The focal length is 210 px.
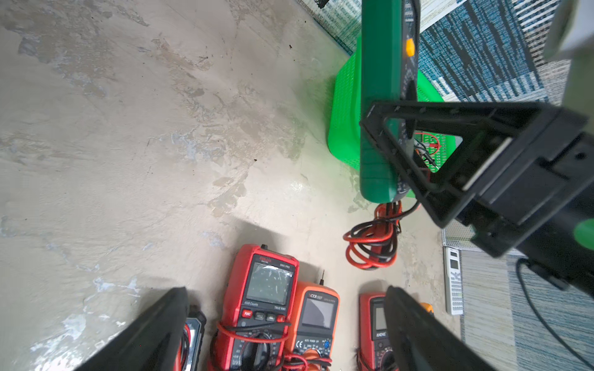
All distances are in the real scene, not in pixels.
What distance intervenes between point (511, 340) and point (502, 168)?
2.650 feet

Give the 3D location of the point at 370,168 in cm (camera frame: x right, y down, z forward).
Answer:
(5.9, -0.8, 14.7)

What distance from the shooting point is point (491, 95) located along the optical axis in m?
0.541

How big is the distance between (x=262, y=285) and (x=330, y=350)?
0.148 m

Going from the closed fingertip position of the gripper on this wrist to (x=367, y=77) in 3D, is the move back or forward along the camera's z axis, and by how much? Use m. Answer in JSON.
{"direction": "forward", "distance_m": 0.059}

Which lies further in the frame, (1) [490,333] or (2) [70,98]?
(1) [490,333]

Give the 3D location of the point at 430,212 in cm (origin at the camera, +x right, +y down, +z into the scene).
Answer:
(8.2, 1.8, 11.9)

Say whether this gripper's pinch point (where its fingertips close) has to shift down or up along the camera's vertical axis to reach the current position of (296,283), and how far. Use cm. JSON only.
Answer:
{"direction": "down", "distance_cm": 7.5}

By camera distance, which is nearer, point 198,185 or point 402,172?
point 402,172

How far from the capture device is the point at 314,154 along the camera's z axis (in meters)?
0.387

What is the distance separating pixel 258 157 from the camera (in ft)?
1.055

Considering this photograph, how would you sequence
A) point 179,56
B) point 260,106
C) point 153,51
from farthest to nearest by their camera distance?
point 260,106 > point 179,56 > point 153,51

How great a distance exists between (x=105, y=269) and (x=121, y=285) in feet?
0.070

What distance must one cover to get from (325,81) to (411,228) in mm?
408

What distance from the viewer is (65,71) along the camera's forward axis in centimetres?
20.7

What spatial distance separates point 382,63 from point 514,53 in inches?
21.15

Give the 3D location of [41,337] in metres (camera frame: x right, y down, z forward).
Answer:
(-0.209, 0.126, 0.176)

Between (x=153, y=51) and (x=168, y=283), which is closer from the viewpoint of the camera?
(x=168, y=283)

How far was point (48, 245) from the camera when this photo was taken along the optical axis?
0.185 m

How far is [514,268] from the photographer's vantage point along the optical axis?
23.87 inches

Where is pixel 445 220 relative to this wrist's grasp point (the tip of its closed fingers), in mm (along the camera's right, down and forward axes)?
(85, -30, 16)

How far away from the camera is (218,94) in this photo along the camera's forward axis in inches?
11.79

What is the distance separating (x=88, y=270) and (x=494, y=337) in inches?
36.75

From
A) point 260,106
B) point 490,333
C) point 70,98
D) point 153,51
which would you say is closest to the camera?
point 70,98

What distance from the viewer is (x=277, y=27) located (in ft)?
1.262

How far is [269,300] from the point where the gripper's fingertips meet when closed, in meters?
0.175

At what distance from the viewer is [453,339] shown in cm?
6.4
